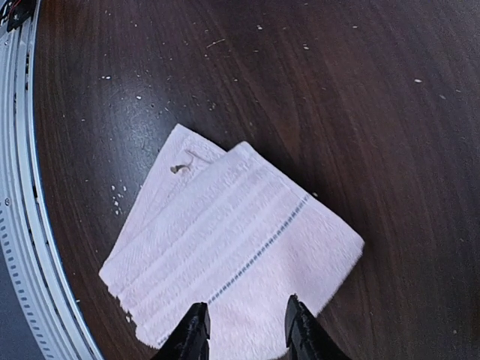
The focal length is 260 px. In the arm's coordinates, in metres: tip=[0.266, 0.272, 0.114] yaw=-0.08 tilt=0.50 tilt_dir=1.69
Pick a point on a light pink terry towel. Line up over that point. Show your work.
Light pink terry towel: pixel (222, 232)
Going straight down, the gripper lands at: (257, 272)
Error right in the picture ~ -0.023 m
Error up in the picture ~ 0.025 m
Picture right, in the arm's axes = (cos(yaw), sin(yaw)) = (cos(-0.08), sin(-0.08)) = (0.997, -0.080)
Picture up, in the arm's axes = (-sin(yaw), cos(yaw)) = (0.080, 0.997)
Move = error right * picture right + error up * picture up = -0.023 * (0.997, -0.080) + 0.025 * (0.080, 0.997) = (-0.021, 0.027) m
New position = tip + move = (0.266, 0.272) + (-0.021, 0.027) = (0.245, 0.299) m
Distance to move = sqrt((-0.021)**2 + 0.027**2) = 0.034 m
Lined up to begin with (within 0.02 m)? 0.034 >= 0.02, so no
